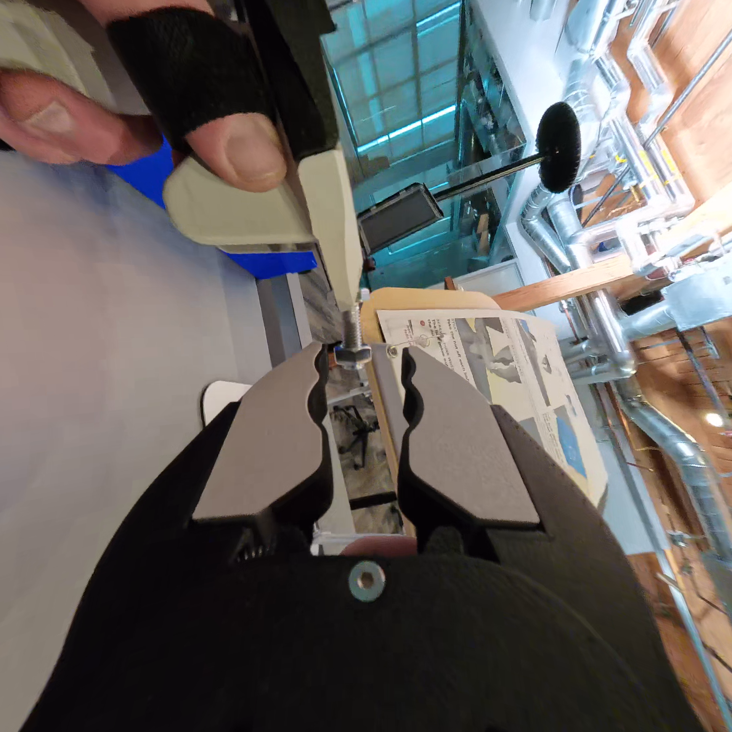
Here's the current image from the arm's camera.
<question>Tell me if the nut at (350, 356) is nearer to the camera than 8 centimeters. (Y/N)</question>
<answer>N</answer>
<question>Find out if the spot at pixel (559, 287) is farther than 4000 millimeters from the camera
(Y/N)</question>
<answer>N</answer>
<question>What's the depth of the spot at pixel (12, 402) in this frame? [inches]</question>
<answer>6.2 inches</answer>
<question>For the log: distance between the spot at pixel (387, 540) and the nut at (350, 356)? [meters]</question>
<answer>0.082 meters</answer>
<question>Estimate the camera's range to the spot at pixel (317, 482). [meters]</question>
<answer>0.071 meters</answer>
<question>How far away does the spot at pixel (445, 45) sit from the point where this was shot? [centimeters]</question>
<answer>468.9 centimeters</answer>
